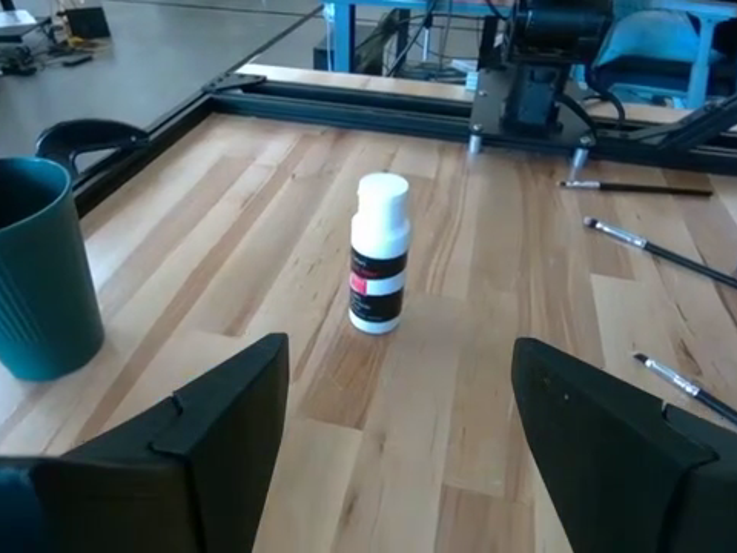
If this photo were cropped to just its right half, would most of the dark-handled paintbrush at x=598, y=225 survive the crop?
yes
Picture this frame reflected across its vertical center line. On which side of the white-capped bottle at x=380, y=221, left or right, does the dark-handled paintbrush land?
left
